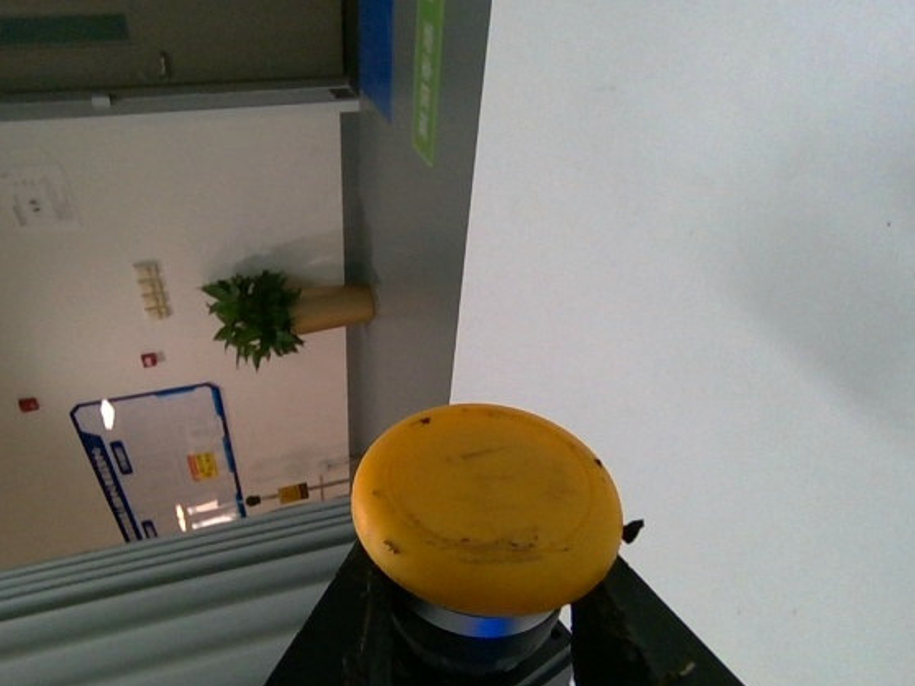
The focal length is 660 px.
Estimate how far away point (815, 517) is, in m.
0.224
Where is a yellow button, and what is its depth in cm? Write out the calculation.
Position in the image: (487, 507)
Edge pixels: (351, 510), (620, 510)
Size in pixels = 620 - 351 = 269 px
Real size ~ 3.4 cm
Distance from the camera = focal length * real size / size in pixels = 660 * 3.4 / 269 = 8.3 cm
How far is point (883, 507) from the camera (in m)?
0.198
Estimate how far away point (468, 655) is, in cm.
8.6
